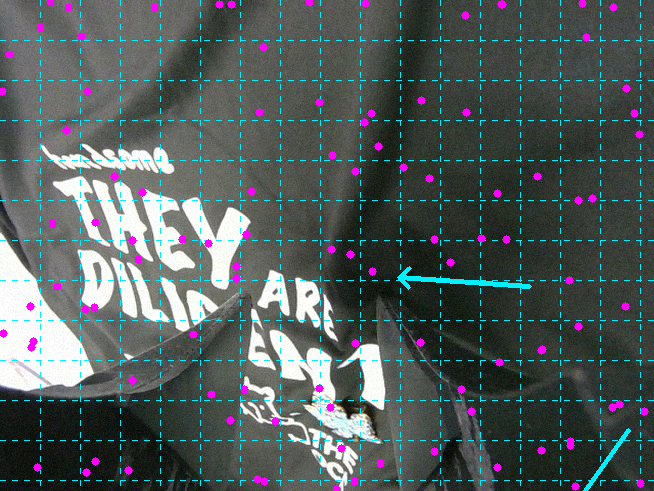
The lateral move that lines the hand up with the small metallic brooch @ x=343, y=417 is 0.5 inches right.
